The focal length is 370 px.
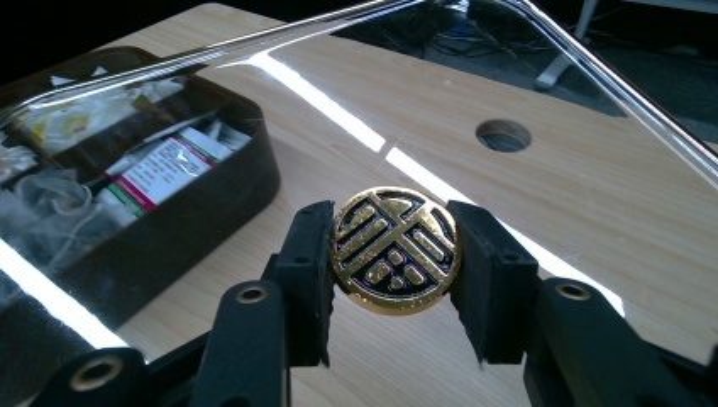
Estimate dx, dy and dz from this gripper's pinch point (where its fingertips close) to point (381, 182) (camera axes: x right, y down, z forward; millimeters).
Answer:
(11, -24, 197)

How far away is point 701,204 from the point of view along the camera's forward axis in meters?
0.273

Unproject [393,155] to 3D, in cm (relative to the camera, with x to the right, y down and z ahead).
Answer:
(3.2, -4.3, 33.1)

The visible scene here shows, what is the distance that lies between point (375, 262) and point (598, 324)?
0.043 m

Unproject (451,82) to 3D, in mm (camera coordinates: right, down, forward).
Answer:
(103, -134, 406)

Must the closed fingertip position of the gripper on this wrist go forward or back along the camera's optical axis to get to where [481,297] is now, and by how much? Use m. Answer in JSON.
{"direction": "back", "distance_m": 0.038}

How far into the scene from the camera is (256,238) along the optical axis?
277 mm

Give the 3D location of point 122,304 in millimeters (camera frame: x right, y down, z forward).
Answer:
(-147, 63, 228)

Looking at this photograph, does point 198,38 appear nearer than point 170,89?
No

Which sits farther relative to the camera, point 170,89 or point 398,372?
point 170,89

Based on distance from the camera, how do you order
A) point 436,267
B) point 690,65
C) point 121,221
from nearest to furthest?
point 436,267 → point 121,221 → point 690,65

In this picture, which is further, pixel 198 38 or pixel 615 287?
pixel 198 38

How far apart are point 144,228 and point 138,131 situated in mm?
132

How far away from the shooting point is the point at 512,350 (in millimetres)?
74

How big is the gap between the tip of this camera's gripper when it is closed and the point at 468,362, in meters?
0.139

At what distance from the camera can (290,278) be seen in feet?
0.231

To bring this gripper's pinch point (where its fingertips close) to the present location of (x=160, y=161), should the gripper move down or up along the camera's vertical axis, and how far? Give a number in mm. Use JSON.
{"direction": "up", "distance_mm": 36}

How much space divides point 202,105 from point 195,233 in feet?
0.438

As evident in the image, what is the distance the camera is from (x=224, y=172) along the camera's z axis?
9.73 inches

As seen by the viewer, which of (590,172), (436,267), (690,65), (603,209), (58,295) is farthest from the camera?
(690,65)

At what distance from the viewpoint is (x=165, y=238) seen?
233 mm

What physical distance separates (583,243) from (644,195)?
0.248 feet

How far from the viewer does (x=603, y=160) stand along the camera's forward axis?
31.1 cm

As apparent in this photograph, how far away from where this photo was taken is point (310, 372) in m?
0.211

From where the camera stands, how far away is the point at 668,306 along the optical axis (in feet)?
0.732

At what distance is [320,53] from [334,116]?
0.141 metres

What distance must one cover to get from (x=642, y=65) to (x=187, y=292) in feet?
6.936
